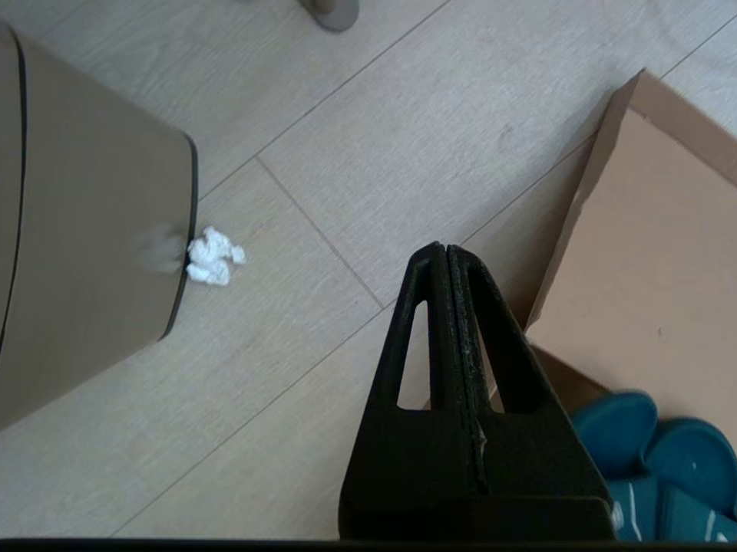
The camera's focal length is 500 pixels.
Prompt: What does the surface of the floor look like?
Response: It has a pale wood-grain look with thin dark lines between the planks.

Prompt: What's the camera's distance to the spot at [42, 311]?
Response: I'd estimate 28.0 centimetres.

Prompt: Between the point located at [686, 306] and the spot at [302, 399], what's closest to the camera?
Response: It looks like the point located at [686, 306] is nearer.

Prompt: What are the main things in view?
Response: Gripper, cardboard box, teal items, crumpled white piece, greyish-brown container, floor

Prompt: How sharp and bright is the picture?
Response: The picture is a little soft and grainy, with muted, fairly even light.

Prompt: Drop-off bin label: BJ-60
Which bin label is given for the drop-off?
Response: BJ-60

